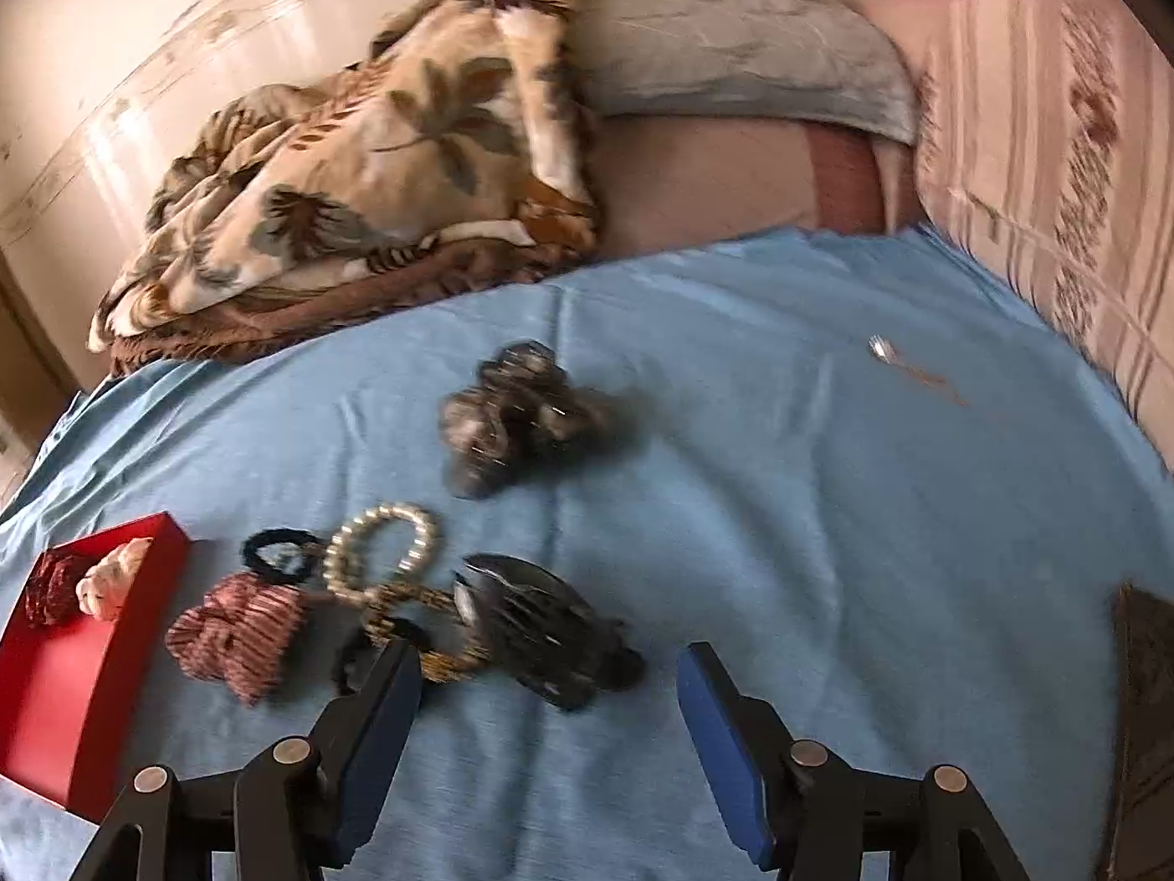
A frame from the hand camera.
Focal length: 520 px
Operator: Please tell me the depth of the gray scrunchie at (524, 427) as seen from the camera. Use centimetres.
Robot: 27.0 centimetres
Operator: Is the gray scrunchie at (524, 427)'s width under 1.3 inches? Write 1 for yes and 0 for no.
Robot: 0
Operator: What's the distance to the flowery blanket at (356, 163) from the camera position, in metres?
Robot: 0.390 metres
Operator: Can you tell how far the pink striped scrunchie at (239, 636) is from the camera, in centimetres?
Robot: 22.2 centimetres
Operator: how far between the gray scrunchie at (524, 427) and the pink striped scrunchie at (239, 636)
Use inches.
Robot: 7.3 inches
